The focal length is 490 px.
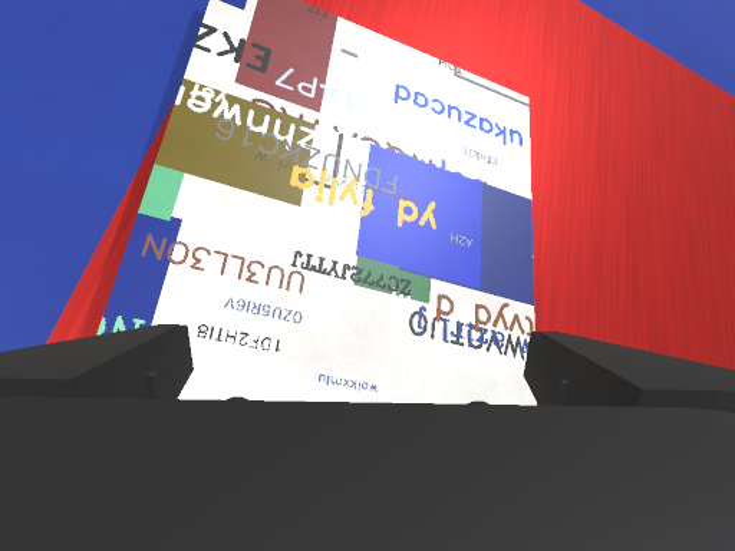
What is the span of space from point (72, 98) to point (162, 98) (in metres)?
0.03

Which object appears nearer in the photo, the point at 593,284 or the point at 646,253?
the point at 593,284

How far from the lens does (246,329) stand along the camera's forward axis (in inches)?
6.06

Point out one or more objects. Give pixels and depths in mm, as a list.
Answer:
- book (335,218): 179 mm

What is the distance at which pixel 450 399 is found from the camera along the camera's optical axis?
17.2 cm

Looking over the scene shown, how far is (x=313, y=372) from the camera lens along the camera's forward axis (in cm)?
15.7

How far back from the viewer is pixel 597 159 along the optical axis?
0.28m

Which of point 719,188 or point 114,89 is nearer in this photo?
point 114,89

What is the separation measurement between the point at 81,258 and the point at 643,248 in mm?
264

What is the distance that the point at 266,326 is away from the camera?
0.16 metres

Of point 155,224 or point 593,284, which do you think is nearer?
point 155,224

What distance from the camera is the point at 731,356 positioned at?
0.26 meters

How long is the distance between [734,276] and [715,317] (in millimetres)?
39

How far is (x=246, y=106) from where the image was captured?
7.12 inches

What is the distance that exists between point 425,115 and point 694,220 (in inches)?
7.43

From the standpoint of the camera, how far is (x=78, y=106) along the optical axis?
0.571 ft

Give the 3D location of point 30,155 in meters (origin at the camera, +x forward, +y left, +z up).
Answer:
(0.163, 0.112, 0.040)

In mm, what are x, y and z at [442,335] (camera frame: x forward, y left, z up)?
(180, -28, -22)
